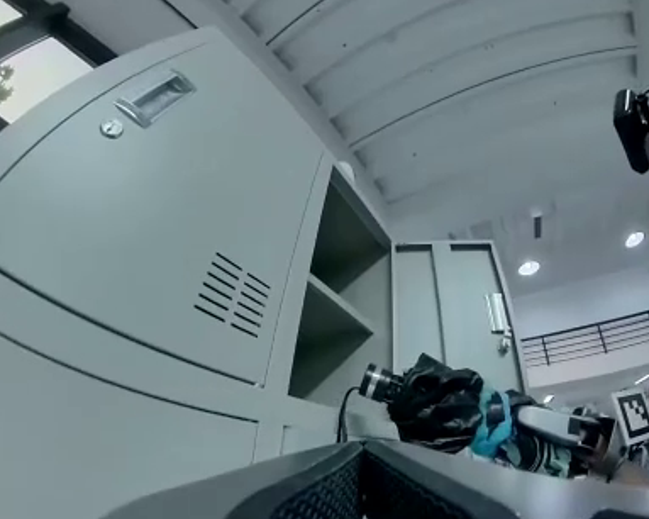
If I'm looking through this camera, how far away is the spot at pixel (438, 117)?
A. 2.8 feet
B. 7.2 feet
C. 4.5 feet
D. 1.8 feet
C.

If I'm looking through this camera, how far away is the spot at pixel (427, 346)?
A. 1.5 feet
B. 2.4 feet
A.

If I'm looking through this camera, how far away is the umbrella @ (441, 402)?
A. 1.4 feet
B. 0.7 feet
B.

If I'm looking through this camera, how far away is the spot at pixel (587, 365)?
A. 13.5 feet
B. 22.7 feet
A.

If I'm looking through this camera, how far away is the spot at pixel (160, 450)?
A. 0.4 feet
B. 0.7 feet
A.

